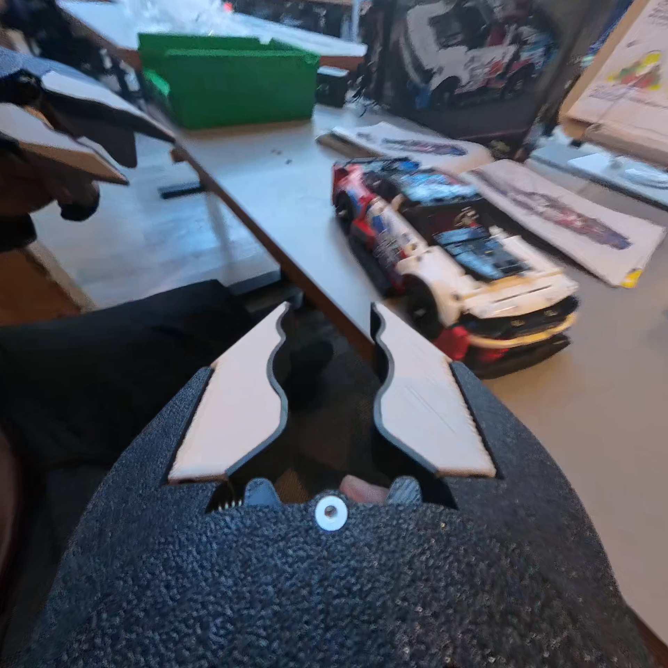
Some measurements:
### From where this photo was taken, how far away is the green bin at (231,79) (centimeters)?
Roughly 48.4 cm.

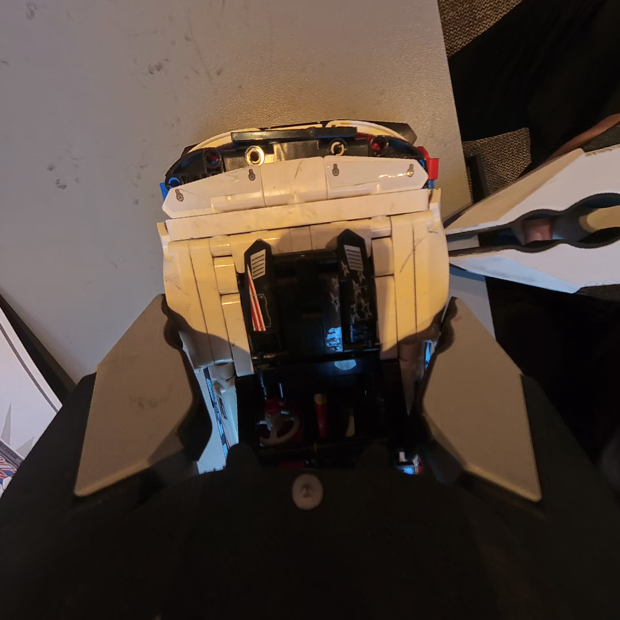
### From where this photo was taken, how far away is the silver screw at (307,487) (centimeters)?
Roughly 5.2 cm.

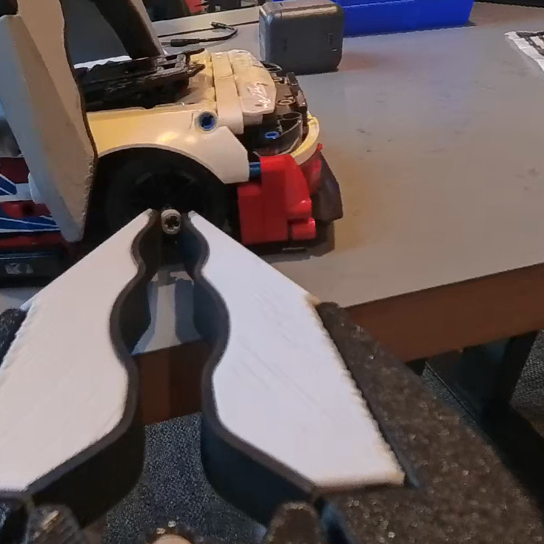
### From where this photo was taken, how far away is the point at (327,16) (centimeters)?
Roughly 36.7 cm.

